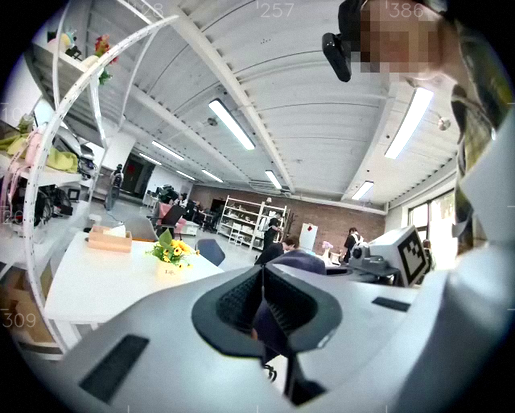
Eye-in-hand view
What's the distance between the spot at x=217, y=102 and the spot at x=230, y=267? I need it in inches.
roughly 125.7 in
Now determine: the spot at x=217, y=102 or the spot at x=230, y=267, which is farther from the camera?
the spot at x=230, y=267
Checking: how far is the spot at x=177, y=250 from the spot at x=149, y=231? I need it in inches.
roughly 42.1 in
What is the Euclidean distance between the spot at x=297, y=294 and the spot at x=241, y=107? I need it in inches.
roughly 85.8 in
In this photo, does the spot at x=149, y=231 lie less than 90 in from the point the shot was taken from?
yes
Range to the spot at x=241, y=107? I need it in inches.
roughly 61.5 in
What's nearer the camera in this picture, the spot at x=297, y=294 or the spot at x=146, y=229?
the spot at x=297, y=294
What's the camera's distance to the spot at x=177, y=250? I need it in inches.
roughly 17.5 in
